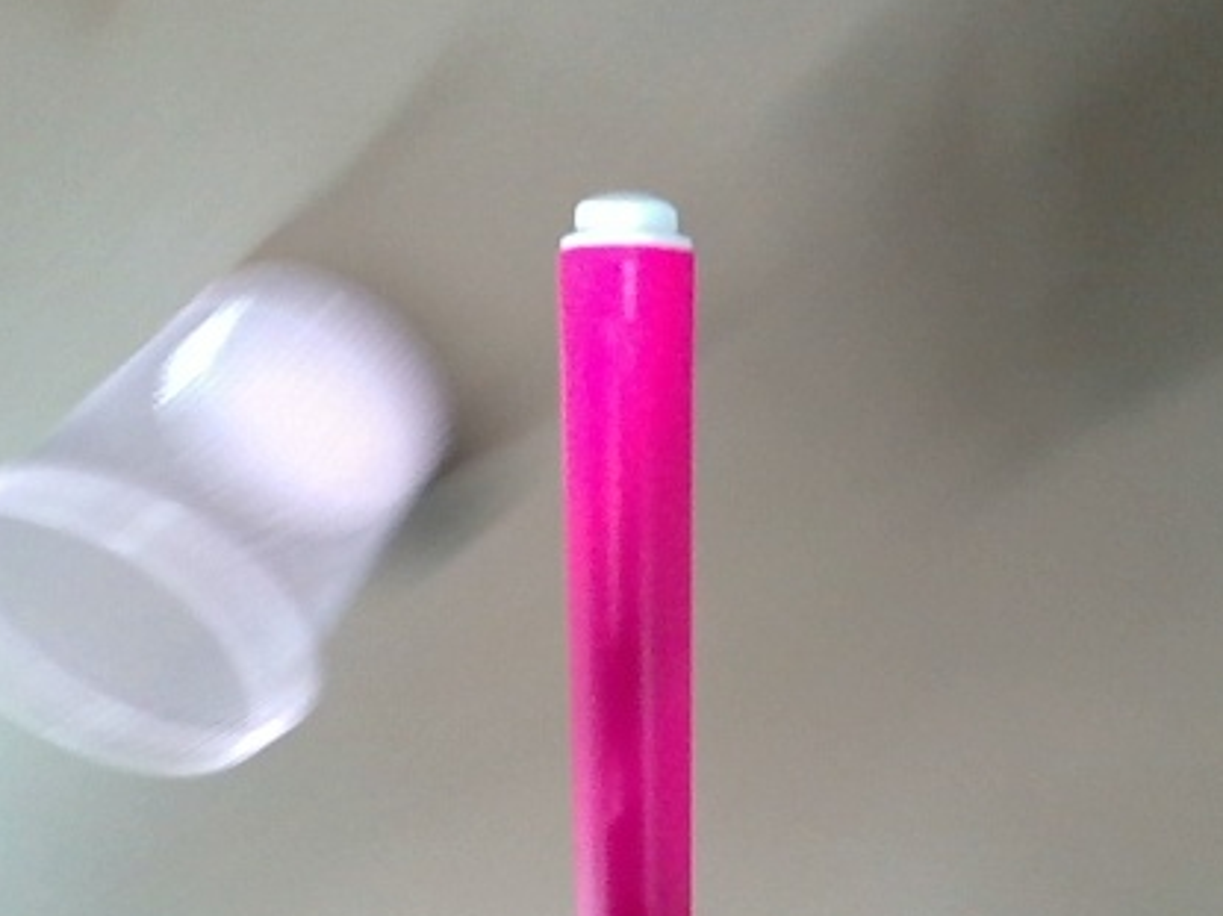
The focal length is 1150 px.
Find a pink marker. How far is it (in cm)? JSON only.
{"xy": [626, 266], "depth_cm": 11.5}
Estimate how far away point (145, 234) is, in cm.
30.3
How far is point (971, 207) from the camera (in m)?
0.255
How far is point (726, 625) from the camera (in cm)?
36.5
